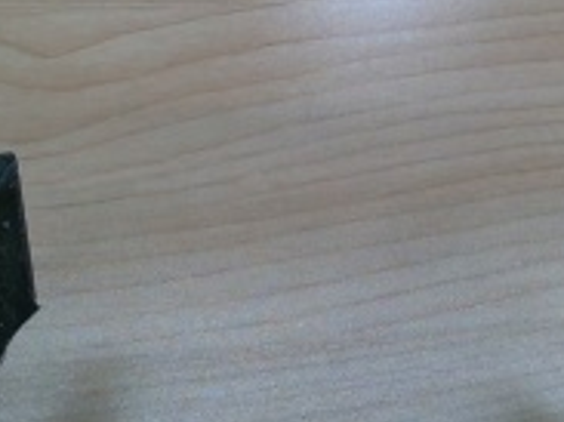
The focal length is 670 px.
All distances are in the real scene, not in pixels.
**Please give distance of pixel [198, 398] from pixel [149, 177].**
5.0 cm

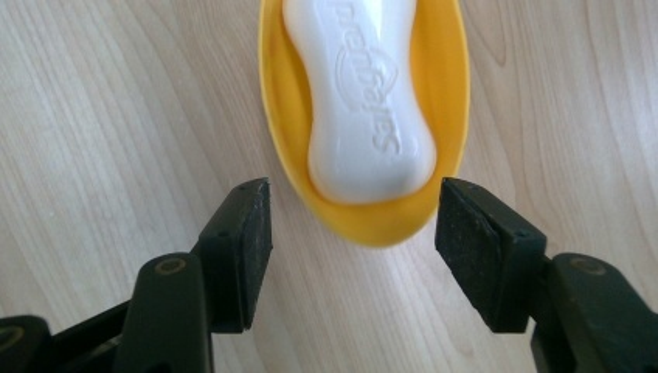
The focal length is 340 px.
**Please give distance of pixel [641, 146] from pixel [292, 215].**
19.4 cm

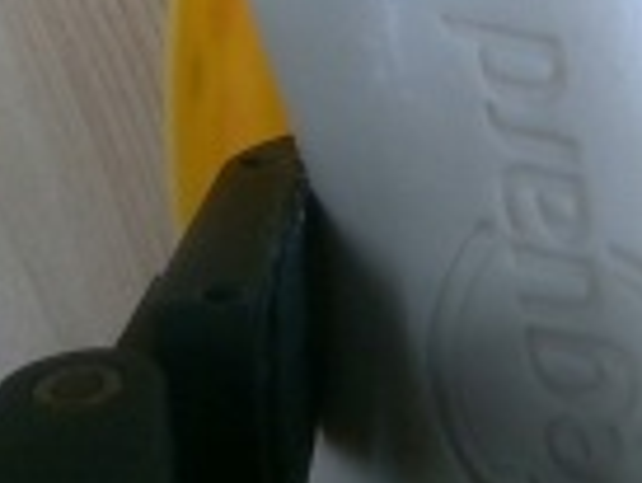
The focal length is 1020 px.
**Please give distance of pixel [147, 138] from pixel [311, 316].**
8.5 cm

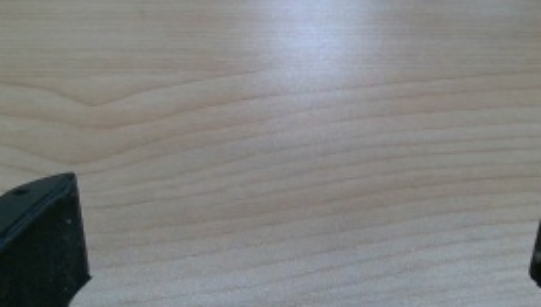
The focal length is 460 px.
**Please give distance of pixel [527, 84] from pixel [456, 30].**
4.1 cm

